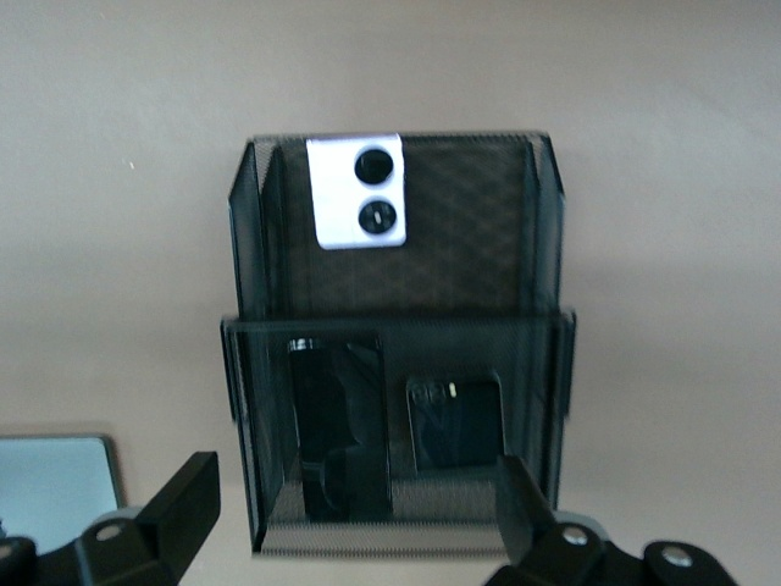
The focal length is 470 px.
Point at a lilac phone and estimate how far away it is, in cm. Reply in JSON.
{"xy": [358, 191], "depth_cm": 37.4}
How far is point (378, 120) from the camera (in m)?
0.444
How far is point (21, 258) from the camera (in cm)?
48.4
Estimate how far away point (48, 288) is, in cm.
49.1
